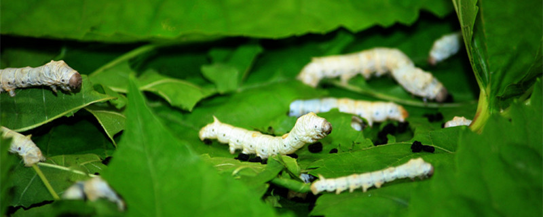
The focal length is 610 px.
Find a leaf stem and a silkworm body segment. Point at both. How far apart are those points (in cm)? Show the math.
Leaf stem: at (396, 98), depth ≈ 26.3 cm
Silkworm body segment: at (376, 68), depth ≈ 27.3 cm
Offset in the image plane ≈ 1.5 cm
Depth offset = 27.3 − 26.3 = 1.0 cm
Straight-line distance = √(offset in the image plane² + depth offset²) = √(1.5² + 1.0²) = 1.8 cm
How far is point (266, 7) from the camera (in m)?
0.255
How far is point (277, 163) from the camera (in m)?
0.193
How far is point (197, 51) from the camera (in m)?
0.273
